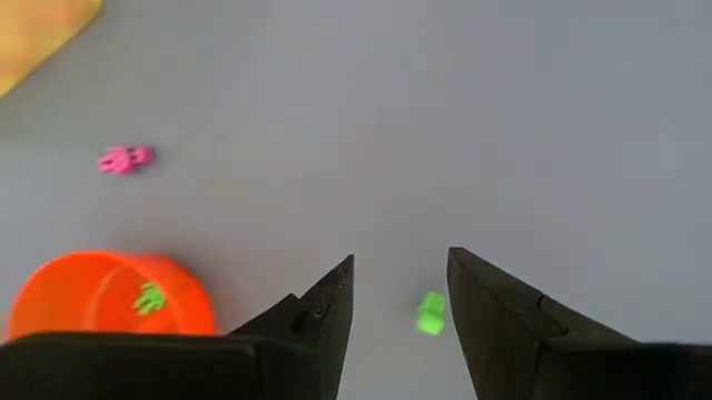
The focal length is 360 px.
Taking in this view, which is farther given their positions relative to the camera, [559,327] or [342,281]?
[342,281]

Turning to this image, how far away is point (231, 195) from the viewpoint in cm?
23.3

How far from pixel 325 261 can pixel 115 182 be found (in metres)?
0.154

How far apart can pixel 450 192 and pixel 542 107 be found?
72 mm

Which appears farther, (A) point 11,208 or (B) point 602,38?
(A) point 11,208

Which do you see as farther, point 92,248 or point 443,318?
point 92,248

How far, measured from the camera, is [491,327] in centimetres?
7.5

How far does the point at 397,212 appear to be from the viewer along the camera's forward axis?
0.220 metres

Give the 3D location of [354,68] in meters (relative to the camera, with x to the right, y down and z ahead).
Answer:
(-0.003, -0.083, 0.219)

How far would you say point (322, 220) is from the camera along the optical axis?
226mm

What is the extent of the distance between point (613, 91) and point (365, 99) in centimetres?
14.1

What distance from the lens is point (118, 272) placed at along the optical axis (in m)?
0.242

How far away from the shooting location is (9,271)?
25.6cm

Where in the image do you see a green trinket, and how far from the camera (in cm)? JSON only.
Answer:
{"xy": [429, 313], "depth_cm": 20.5}

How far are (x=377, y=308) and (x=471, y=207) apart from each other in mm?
84

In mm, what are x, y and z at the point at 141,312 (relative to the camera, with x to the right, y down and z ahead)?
(-145, 73, 238)

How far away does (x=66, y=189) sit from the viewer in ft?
0.812

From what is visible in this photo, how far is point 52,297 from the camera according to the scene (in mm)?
227
